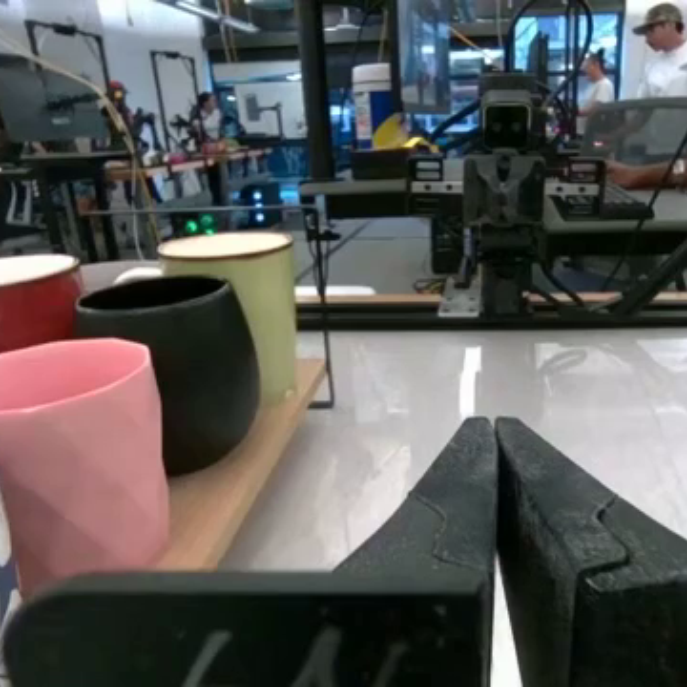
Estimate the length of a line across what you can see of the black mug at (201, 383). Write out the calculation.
True span ≈ 12.2 cm
Endpoints: (136, 283), (239, 441)
Span in the image = √((239 − 136)² + (441 − 283)²) = 189 px
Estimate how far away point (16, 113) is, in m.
3.544
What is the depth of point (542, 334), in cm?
74.1
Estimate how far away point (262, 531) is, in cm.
39.8
